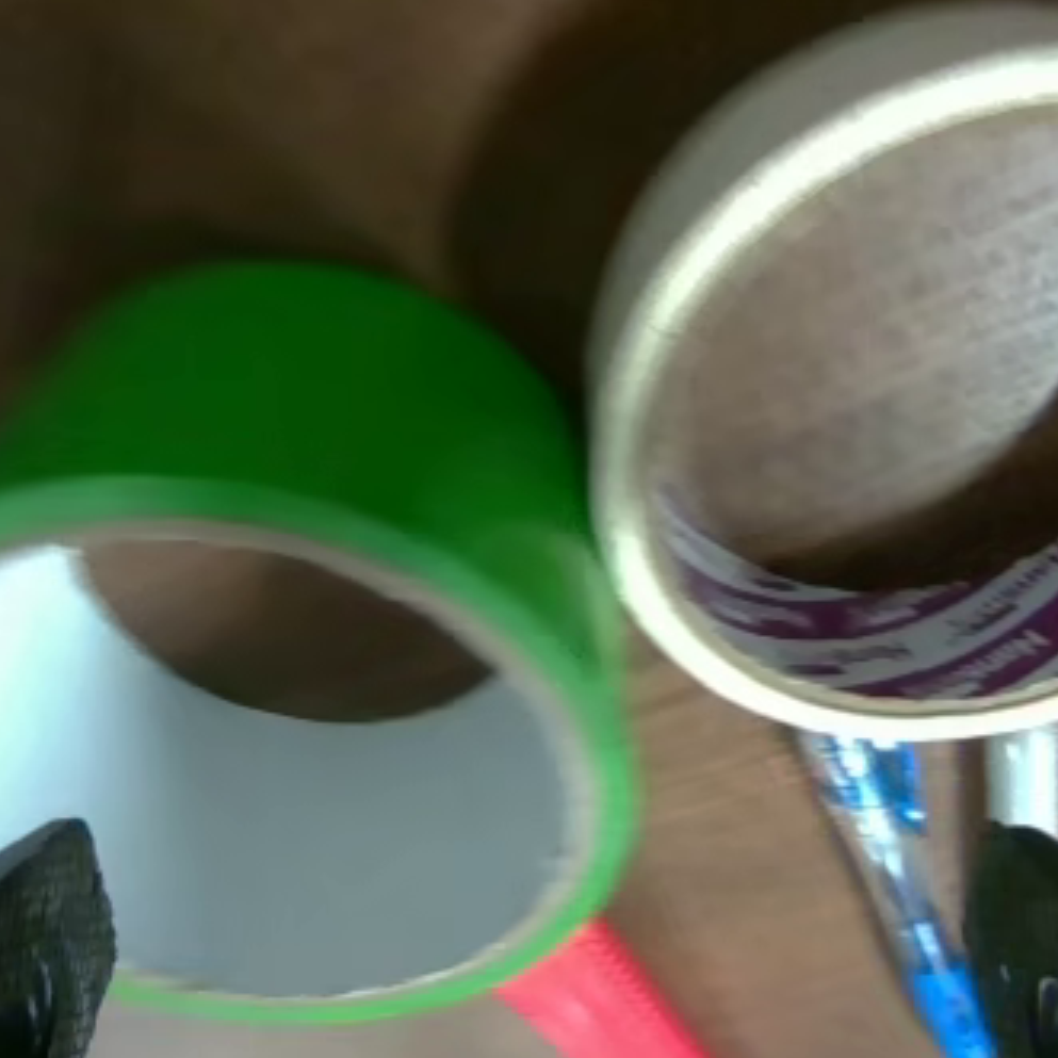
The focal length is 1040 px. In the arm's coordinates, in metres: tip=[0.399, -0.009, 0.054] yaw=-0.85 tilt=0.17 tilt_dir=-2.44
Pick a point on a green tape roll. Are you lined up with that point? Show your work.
Green tape roll: at (282, 410)
Going straight down, the gripper lands at: (546, 764)
Gap right in the image ≈ -0.025 m
Gap up in the image ≈ 0.032 m
Image right, in the arm's axes = (cos(yaw), sin(yaw)) = (cos(-0.85), sin(-0.85)) = (0.660, -0.751)
Image up, in the arm's axes = (-sin(yaw), cos(yaw)) = (0.751, 0.660)
Move = gap right * image right + gap up * image up = -0.025 * (0.660, -0.751) + 0.032 * (0.751, 0.660) = (0.008, 0.040) m
Target = tip + move = (0.399, -0.009) + (0.008, 0.040) = (0.407, 0.031) m
Distance to move = sqrt(0.008^2 + 0.040^2) = 0.041 m
Lined up (within 0.02 m)? 0.041 >= 0.02, so no
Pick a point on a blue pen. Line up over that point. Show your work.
Blue pen: at (864, 768)
Going straight down, the gripper lands at: (546, 764)
Gap right in the image ≈ 0.052 m
Gap up in the image ≈ -0.053 m
Image right, in the arm's axes = (cos(yaw), sin(yaw)) = (cos(-0.85), sin(-0.85)) = (0.660, -0.751)
Image up, in the arm's axes = (-sin(yaw), cos(yaw)) = (0.751, 0.660)
Move = gap right * image right + gap up * image up = 0.052 * (0.660, -0.751) + (-0.053) * (0.751, 0.660) = (-0.005, -0.074) m
Target = tip + move = (0.399, -0.009) + (-0.005, -0.074) = (0.394, -0.083) m
Distance to move = sqrt((-0.005)^2 + (-0.074)^2) = 0.074 m
Lined up before the move (within 0.02 m)? 0.074 >= 0.02, so no
